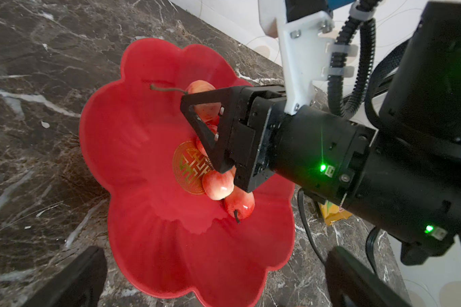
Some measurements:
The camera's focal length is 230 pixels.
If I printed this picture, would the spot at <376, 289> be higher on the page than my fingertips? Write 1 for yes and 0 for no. 0.
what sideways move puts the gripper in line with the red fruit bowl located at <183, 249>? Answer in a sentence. The off-center distance of the red fruit bowl located at <183, 249> from the gripper centerline is 2.8 centimetres left.
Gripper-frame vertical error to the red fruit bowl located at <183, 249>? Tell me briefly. It's 9.3 centimetres down in the gripper's frame.
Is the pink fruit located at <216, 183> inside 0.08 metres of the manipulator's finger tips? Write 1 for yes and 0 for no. 0
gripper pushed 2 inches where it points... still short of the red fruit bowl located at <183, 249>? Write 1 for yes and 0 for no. 1
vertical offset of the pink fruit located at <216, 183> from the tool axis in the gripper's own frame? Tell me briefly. The gripper should go 6.8 centimetres down.
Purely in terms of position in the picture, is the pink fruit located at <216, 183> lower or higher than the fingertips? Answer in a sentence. The pink fruit located at <216, 183> is higher in the picture.
